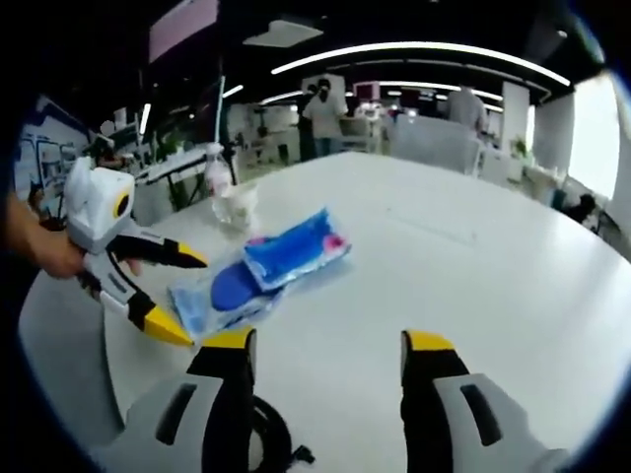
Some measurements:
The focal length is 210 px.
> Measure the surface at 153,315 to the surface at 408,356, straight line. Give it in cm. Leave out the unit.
18.7
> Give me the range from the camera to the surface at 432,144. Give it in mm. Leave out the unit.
985
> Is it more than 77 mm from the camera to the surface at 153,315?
Yep.
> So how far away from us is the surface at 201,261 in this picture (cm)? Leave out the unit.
23.2
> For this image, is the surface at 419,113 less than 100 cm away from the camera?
Nope.
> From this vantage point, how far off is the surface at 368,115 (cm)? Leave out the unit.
297.9
